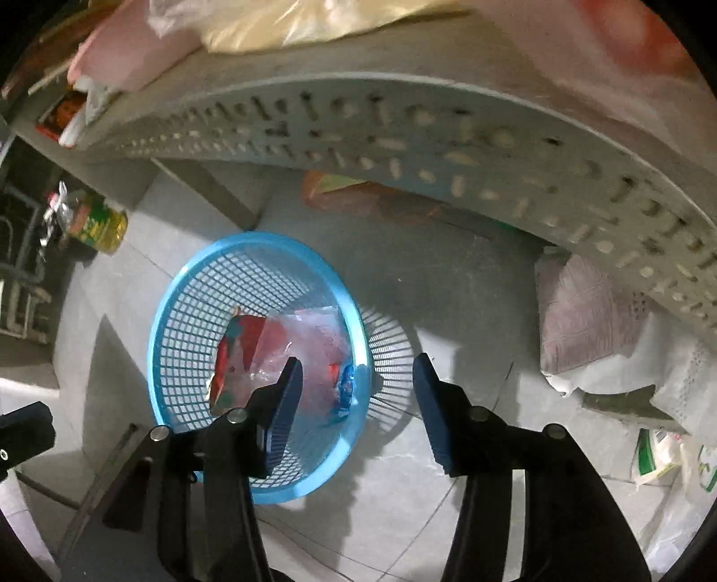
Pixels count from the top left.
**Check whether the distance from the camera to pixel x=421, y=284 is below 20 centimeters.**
No

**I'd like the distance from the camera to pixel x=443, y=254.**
Approximately 34.7 centimeters

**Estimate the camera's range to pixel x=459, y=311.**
Approximately 32.1 centimeters

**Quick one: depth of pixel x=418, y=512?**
Approximately 26.9 centimeters

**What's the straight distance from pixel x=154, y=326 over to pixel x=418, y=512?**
Approximately 38.3 centimeters

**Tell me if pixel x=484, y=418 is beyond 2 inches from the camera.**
Yes

